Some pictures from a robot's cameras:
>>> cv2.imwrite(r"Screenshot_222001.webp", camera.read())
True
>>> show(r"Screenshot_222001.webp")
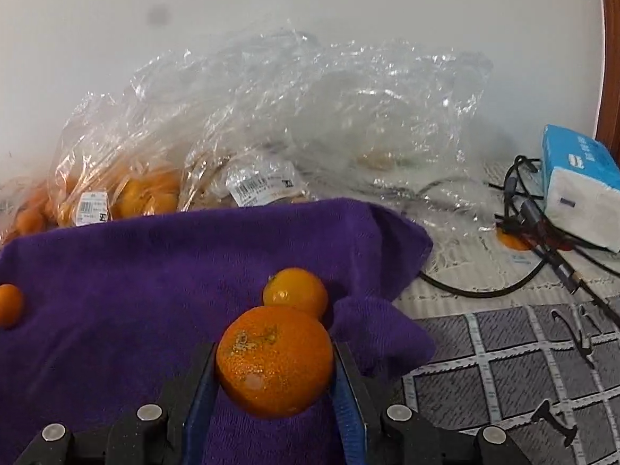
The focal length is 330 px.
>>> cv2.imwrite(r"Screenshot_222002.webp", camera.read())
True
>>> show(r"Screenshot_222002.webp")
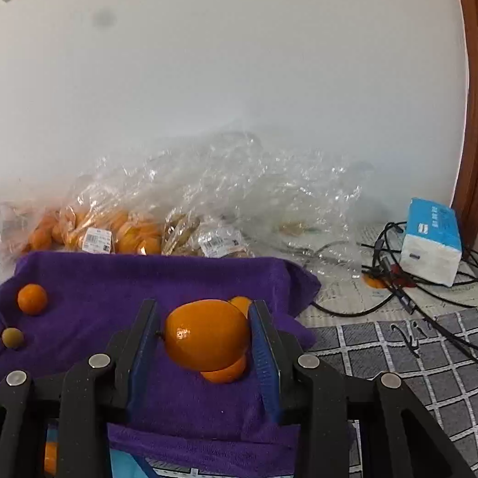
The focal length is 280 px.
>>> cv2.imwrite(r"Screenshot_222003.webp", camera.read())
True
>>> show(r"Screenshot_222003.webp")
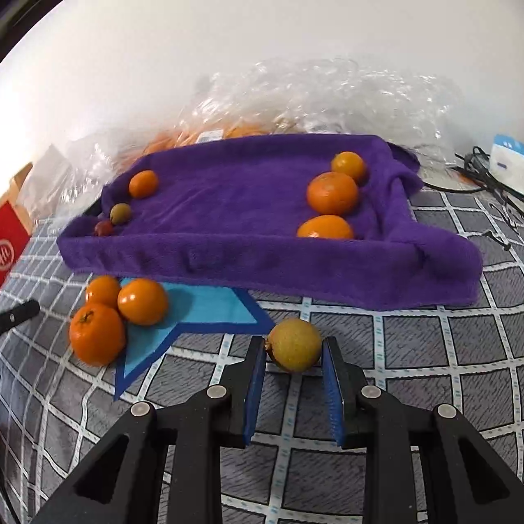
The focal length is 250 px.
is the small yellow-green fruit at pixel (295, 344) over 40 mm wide no
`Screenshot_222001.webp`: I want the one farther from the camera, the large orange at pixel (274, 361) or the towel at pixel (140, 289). the towel
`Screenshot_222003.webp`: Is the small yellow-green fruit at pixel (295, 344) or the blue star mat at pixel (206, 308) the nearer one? the small yellow-green fruit
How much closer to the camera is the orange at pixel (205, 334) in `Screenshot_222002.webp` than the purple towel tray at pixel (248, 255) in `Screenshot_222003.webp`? 45 mm
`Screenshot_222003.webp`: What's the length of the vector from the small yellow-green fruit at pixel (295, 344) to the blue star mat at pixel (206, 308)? approximately 75 mm
